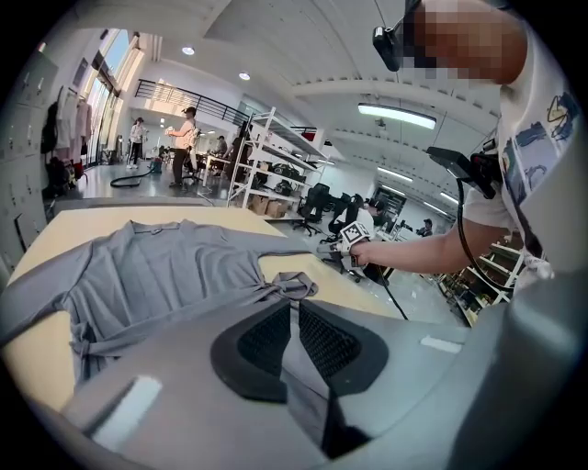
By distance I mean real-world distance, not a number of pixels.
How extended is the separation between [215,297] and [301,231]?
2.875 m

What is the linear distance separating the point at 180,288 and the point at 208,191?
3.115 metres

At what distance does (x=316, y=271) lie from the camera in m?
0.483

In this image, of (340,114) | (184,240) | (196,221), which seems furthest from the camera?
(340,114)

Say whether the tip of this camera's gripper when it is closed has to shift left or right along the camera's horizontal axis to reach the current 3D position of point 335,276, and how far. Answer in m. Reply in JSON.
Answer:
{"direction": "right", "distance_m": 0.156}

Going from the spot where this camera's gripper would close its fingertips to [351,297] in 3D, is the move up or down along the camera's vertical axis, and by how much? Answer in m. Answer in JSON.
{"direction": "down", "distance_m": 0.159}

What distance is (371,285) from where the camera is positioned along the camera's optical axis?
191.2 centimetres

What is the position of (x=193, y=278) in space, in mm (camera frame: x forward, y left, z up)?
(260, 217, -101)

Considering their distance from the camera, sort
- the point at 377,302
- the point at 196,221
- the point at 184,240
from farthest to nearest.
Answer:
1. the point at 196,221
2. the point at 377,302
3. the point at 184,240

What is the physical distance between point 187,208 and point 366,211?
1.758 m

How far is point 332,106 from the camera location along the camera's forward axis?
2190 mm

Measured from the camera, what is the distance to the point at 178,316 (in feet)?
0.548

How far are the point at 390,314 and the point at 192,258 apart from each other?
0.627 meters

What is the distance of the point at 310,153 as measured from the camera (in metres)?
3.232

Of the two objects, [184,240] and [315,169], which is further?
[315,169]

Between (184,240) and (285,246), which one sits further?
(285,246)

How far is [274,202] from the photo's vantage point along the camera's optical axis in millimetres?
2668

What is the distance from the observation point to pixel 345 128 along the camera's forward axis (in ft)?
9.734

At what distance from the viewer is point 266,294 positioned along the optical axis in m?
0.288

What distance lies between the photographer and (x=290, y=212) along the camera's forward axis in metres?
3.416

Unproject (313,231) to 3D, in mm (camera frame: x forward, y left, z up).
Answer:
(3363, -534, 25)

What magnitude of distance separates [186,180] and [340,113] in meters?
3.995

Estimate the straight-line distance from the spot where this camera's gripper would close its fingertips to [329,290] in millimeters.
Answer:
341

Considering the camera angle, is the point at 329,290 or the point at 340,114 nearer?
the point at 329,290

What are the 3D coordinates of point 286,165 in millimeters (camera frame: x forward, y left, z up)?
(2672, 118, 1378)

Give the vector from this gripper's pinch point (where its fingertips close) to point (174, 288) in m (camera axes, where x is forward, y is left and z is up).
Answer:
(0.107, 0.244, -0.059)

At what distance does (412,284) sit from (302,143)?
3.944 metres
